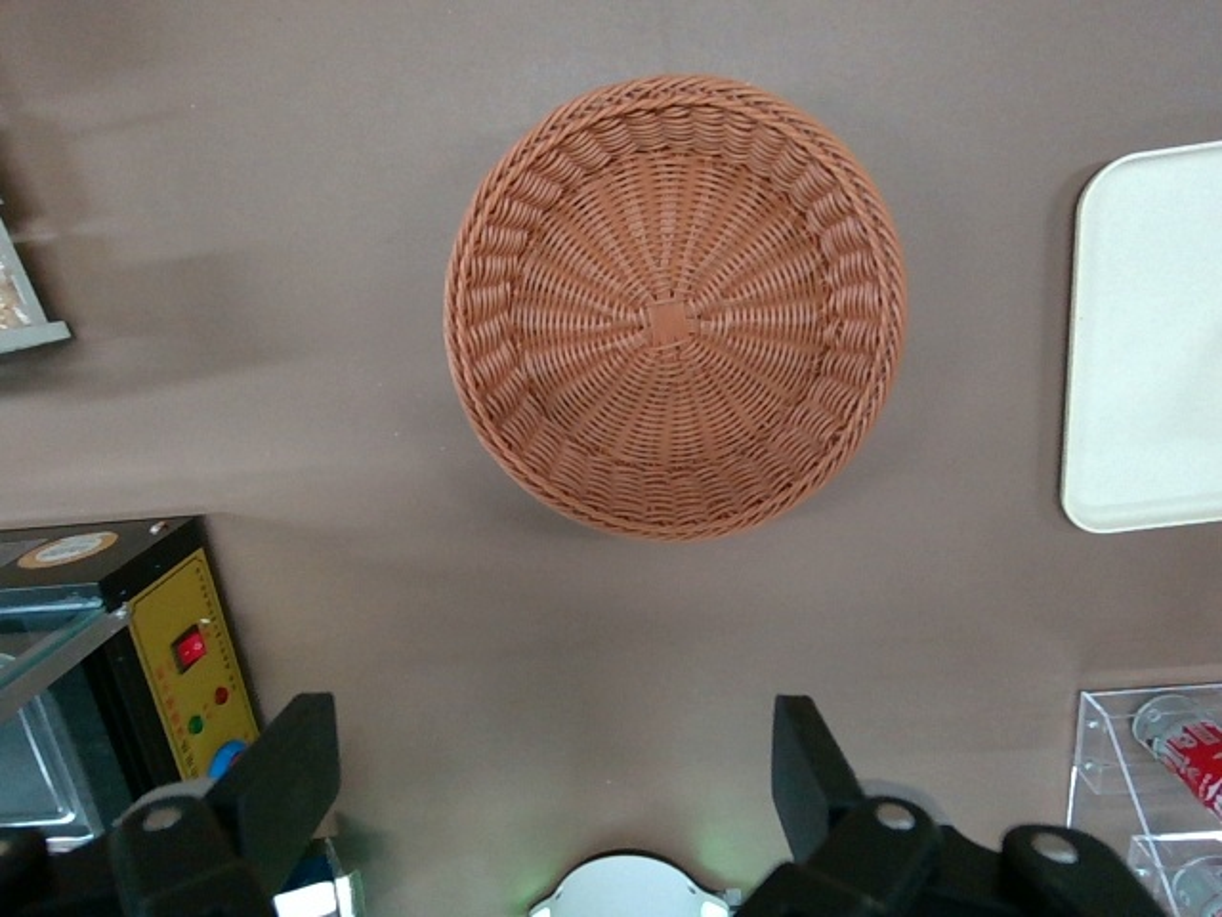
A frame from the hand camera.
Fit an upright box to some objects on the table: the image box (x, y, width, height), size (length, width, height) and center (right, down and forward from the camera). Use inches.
- round wicker basket: [445, 76, 460, 465]; [11.1, 11.1, 2.4]; [1.6, -3.5, 19.6] in

